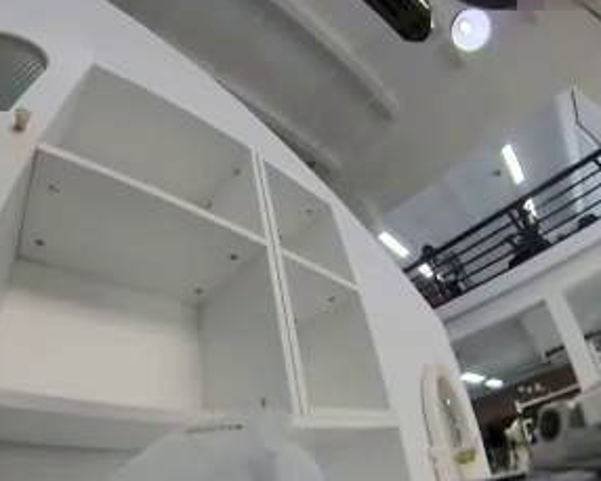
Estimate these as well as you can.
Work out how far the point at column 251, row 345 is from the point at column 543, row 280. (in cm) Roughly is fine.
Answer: 429 cm
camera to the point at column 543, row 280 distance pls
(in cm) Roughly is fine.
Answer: 350 cm
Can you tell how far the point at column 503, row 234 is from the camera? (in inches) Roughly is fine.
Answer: 172 in
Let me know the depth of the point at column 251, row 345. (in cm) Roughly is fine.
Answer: 51 cm
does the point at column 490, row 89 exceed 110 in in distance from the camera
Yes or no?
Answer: yes
